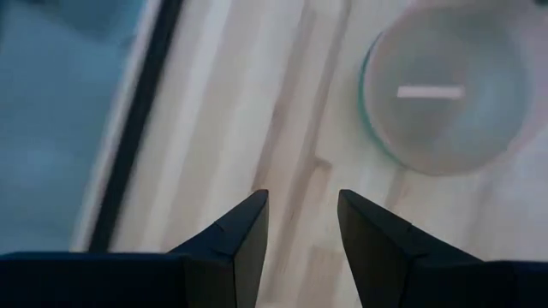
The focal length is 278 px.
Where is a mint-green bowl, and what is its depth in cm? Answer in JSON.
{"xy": [445, 90], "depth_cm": 33.0}
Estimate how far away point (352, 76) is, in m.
0.334
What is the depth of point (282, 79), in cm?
33.7
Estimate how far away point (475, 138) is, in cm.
32.7
